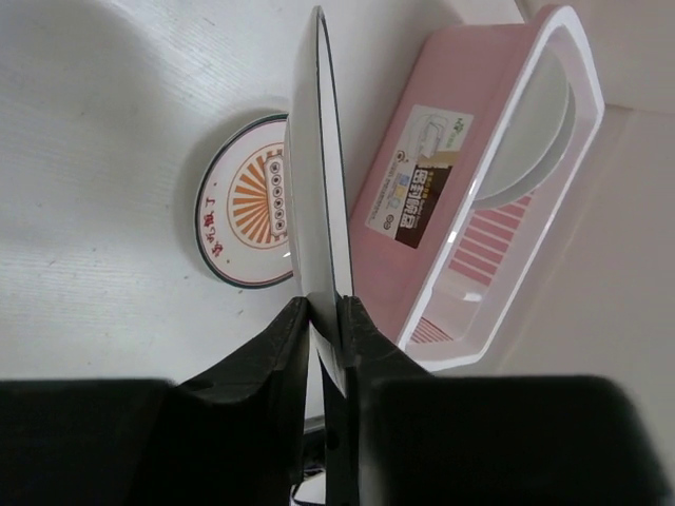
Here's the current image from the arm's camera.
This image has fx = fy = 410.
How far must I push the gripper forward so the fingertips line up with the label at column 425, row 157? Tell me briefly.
The label at column 425, row 157: 287 mm.
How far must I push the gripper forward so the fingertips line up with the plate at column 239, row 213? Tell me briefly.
The plate at column 239, row 213: 201 mm.
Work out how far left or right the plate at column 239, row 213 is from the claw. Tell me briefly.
For the plate at column 239, row 213: 90 mm to the left.
